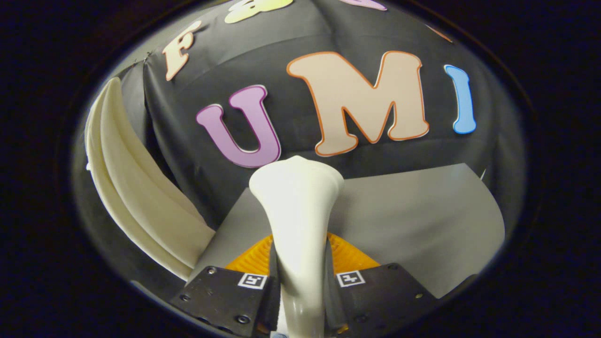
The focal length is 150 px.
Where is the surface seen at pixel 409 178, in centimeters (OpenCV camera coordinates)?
(26.1, 1.7, 31.3)

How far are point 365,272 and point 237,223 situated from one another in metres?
0.288

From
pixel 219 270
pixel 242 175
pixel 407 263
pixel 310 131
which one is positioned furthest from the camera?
pixel 242 175

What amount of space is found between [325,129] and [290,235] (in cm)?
34.6

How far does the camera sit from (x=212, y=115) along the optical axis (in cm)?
39.8

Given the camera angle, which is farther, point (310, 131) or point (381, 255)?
point (310, 131)

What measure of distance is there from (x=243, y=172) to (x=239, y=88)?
35.7 centimetres

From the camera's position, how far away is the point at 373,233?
210mm

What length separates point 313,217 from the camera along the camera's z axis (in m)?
0.134

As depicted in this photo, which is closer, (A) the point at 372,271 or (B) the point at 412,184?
(A) the point at 372,271

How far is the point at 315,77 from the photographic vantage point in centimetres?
30.2

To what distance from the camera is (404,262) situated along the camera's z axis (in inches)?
5.60

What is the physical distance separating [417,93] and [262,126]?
0.481 m

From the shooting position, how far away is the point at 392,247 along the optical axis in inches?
6.85

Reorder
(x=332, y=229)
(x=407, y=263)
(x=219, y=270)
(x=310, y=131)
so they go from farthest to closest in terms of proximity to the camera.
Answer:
(x=310, y=131) > (x=332, y=229) > (x=407, y=263) > (x=219, y=270)

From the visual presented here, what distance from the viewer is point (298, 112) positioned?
14.69 inches

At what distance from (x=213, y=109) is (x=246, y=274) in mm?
510

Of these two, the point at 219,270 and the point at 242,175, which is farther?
the point at 242,175

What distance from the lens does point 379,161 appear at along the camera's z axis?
1.448ft

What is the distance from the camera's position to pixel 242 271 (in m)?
0.071

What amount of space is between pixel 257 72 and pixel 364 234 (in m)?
0.485

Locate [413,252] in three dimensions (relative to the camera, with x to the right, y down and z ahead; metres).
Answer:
(0.167, 0.141, 0.150)

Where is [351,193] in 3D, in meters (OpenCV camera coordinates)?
(0.100, 0.053, 0.310)
